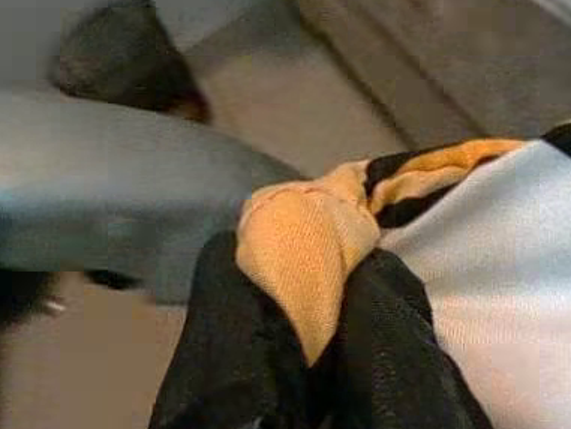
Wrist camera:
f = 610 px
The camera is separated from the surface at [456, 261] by 3.6 in.
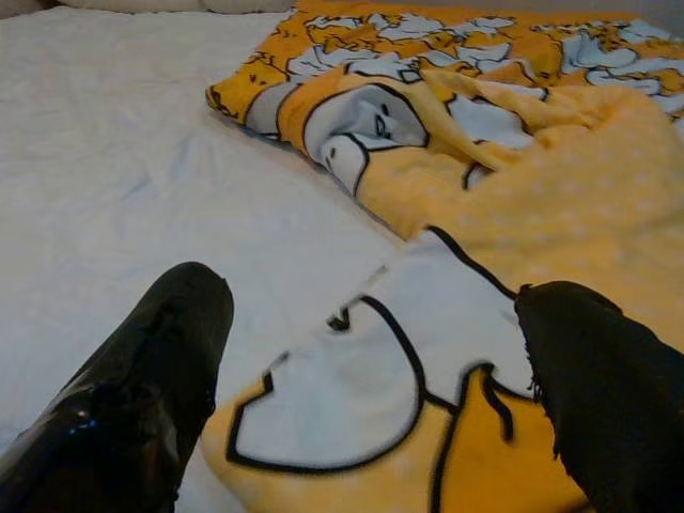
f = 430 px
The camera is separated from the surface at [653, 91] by 24.6 in.
